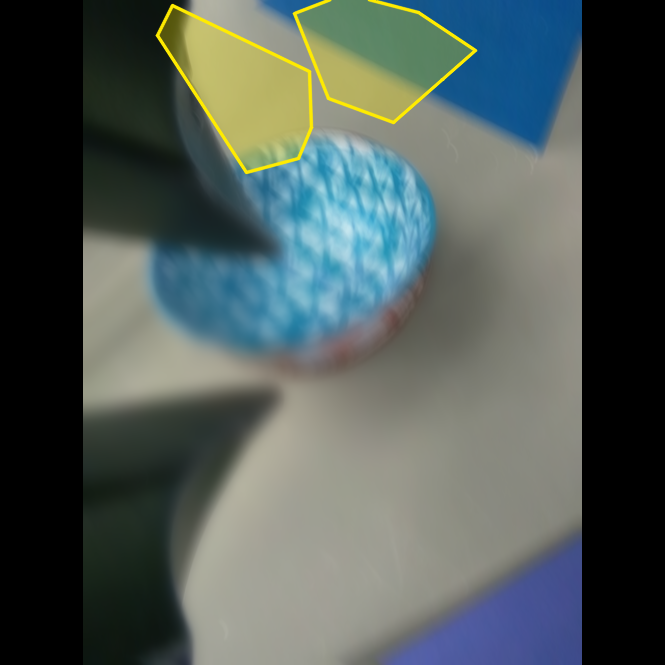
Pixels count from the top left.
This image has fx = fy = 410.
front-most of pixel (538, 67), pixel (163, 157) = pixel (163, 157)
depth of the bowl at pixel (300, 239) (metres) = 0.196
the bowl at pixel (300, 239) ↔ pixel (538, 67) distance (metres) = 0.140
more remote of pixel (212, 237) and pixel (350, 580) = pixel (350, 580)
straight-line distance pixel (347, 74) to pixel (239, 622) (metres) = 0.337
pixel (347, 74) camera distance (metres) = 0.275
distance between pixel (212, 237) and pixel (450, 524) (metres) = 0.169
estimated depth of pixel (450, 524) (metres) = 0.193
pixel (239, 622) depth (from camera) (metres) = 0.205
